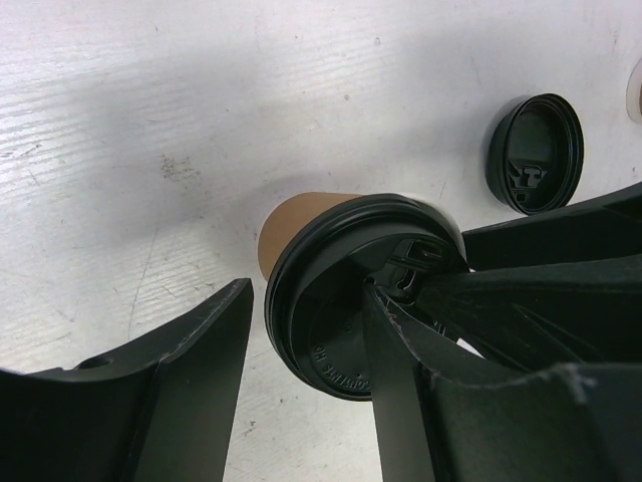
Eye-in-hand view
Give the 3D distance separating point (255, 311) and point (347, 421).
Around 12.8 cm, point to point.
Work out which of point (76, 88) and point (323, 163) is closer to the camera.
The nearer one is point (76, 88).
What distance is point (304, 186) from the camera at?
Roughly 23.7 cm.
Can you tell how far point (255, 311) is from the camera?
I'd say 24.3 cm.
How far does point (347, 421) lie from the point of view of this shot?
Approximately 30.3 cm.
How far away from the viewer does point (340, 78) sit?
I'd estimate 23.0 cm.
